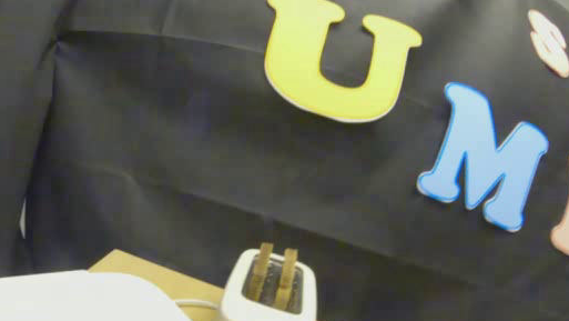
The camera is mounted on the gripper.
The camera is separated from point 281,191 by 32in.
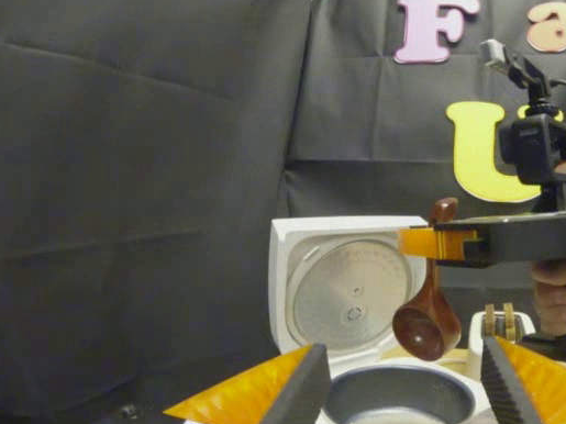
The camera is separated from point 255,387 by 5in.
